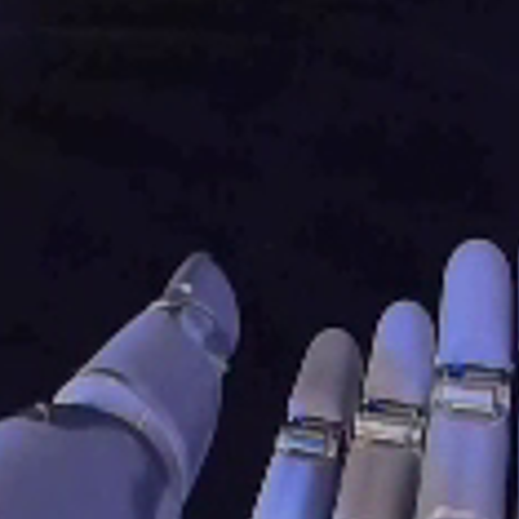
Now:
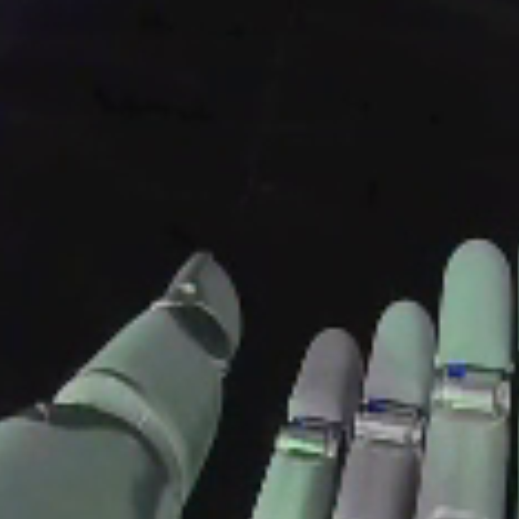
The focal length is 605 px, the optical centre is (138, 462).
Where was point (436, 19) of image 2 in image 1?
[440, 73]
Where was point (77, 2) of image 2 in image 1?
[84, 41]
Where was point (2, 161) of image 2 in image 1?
[5, 198]
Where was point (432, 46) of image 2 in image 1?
[435, 100]
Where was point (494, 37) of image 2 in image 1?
[497, 92]
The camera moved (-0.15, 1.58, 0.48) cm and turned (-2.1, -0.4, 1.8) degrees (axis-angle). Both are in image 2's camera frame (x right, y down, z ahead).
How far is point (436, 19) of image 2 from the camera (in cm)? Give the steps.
Match in image 1: (440, 73)
Lens distortion: too large to triangulate
Estimated depth ≈ 64.2 cm
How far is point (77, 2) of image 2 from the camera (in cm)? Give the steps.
Match in image 1: (84, 41)
Lens distortion: too large to triangulate
Estimated depth ≈ 79.4 cm
